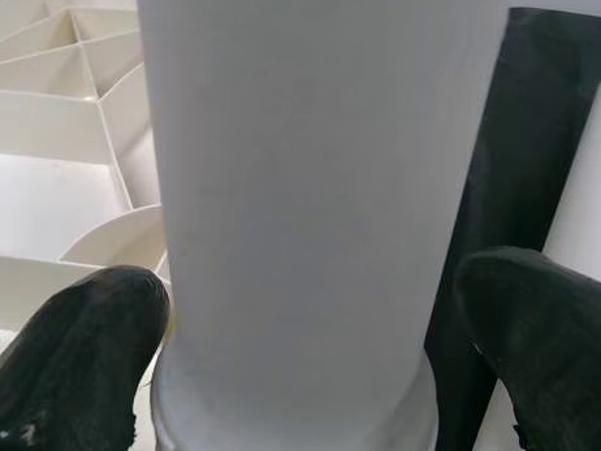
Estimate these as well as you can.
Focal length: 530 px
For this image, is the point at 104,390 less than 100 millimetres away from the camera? yes
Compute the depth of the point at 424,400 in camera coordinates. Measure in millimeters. 86 millimetres
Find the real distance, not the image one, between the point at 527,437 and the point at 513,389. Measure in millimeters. 7 millimetres
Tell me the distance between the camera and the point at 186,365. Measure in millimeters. 77 millimetres
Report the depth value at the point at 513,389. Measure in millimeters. 83 millimetres
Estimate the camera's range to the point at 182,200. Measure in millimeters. 63 millimetres
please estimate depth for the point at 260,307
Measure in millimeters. 62 millimetres
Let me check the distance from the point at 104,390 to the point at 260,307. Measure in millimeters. 26 millimetres
